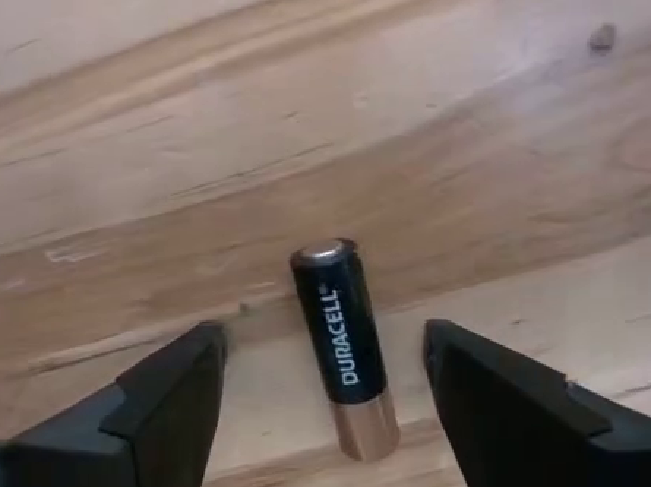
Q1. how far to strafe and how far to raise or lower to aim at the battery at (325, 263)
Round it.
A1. left by 0 inches; up by 1 inch

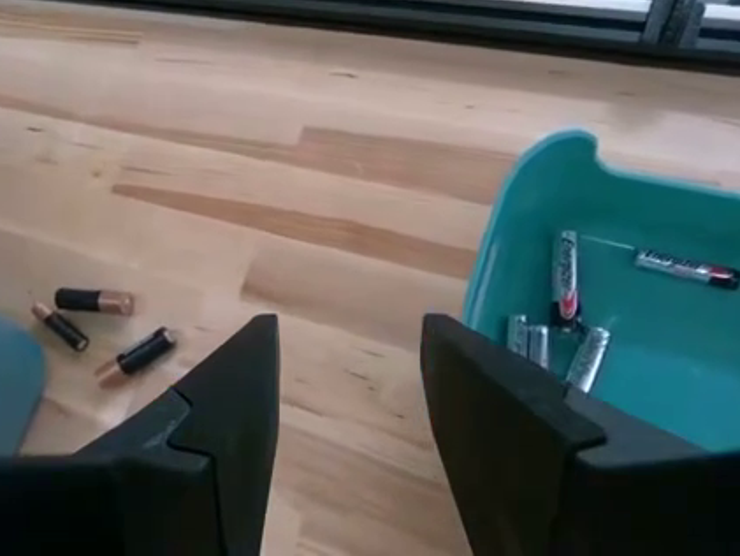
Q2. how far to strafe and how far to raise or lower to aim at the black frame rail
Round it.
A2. right by 7 inches; up by 2 inches

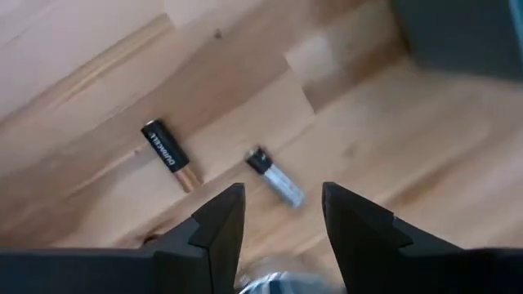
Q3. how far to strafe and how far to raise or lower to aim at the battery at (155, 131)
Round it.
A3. left by 3 inches; up by 0 inches

